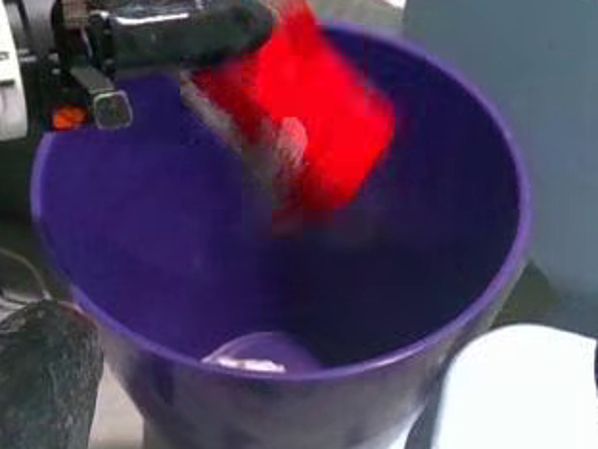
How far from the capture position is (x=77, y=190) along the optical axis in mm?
454

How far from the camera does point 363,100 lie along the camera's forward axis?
1.334ft

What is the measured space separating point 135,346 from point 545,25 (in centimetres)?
33.5

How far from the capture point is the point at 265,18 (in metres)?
0.350

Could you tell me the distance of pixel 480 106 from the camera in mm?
477

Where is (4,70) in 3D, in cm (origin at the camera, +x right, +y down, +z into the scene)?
(-10.2, -5.3, 27.2)

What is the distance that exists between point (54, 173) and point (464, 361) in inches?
11.62

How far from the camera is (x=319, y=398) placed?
361 millimetres

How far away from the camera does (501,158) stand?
0.460 meters

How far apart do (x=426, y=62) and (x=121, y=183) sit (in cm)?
21.0

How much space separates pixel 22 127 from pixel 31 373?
226mm

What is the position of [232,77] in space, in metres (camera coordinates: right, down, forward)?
(-0.030, -0.066, 0.357)

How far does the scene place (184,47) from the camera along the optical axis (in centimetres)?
32.1

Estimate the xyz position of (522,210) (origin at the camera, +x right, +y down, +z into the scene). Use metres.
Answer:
(0.117, -0.007, 0.407)

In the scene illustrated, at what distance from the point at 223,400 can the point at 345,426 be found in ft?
0.240

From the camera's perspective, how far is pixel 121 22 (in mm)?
299

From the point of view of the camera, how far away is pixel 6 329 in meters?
0.088

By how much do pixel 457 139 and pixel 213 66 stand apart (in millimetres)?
207
